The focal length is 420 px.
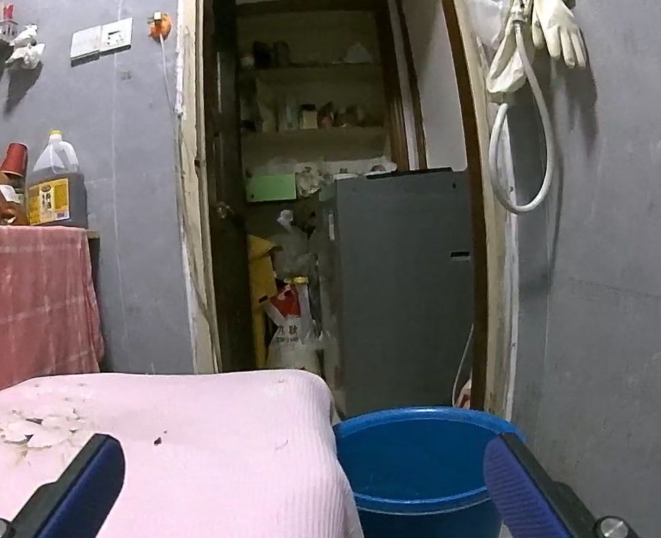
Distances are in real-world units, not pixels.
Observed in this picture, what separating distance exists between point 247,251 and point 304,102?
37.77 inches

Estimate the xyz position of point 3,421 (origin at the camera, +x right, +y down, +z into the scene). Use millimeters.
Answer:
(-356, 156, 330)

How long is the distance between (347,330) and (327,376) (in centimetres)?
53.6

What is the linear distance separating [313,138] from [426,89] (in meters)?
0.668

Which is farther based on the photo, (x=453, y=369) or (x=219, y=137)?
(x=219, y=137)

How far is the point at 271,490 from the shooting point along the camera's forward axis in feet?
0.825

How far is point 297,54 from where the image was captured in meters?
2.157

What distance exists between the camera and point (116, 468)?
9.2 cm

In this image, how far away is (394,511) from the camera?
34.1 centimetres

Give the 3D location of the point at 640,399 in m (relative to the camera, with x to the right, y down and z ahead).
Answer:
(0.571, 0.213, 0.581)

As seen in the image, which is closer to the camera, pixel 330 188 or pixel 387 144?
pixel 330 188

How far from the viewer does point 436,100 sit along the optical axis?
1737 millimetres

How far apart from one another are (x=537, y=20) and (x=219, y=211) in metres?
1.370

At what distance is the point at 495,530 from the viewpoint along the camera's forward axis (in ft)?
1.252

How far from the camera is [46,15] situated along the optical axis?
81.3 cm

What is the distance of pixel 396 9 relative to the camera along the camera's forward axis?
6.695ft

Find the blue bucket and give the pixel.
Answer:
(416, 501)

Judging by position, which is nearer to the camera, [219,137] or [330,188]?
[330,188]
